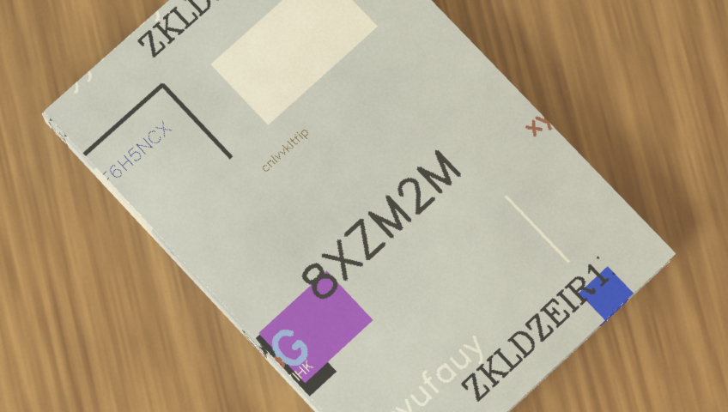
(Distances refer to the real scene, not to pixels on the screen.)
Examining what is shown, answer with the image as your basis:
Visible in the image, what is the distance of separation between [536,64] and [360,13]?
0.064 meters

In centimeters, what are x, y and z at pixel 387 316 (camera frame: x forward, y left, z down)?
(88.4, -0.8, 3.6)

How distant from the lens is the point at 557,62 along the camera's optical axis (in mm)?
917

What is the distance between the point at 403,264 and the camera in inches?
34.95

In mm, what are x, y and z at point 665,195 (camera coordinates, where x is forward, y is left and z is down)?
(909, -103, -4)

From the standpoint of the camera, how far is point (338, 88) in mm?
899

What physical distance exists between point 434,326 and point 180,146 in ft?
0.342

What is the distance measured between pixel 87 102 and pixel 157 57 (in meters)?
0.028

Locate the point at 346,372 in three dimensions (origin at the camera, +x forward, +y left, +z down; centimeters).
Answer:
(88.1, 0.6, 5.5)

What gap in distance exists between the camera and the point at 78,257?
0.902 meters

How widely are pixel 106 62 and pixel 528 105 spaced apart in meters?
0.143

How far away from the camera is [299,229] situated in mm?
890

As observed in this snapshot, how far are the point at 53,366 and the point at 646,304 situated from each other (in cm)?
20.0

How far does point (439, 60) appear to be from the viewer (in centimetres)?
90.1

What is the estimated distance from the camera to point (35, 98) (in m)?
0.912

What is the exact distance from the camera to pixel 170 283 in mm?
901

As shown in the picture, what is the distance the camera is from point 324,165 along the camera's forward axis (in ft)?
2.933

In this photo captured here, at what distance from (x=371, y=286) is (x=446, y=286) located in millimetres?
25
